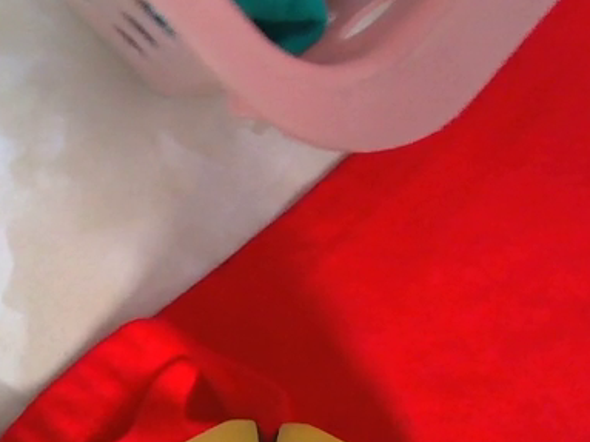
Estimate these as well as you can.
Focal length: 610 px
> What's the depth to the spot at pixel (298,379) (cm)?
15.7 cm
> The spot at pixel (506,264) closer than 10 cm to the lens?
no
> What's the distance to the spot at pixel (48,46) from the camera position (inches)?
5.0 in
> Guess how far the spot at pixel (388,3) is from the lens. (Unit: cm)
7.6 cm
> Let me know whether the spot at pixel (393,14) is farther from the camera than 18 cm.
no
